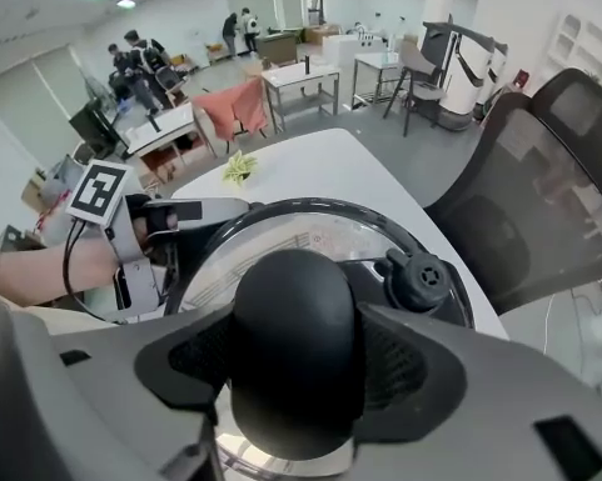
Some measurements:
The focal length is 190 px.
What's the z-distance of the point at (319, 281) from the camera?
0.3 ft

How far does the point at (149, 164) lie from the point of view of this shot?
4.4 ft

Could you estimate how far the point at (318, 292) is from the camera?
0.3 ft

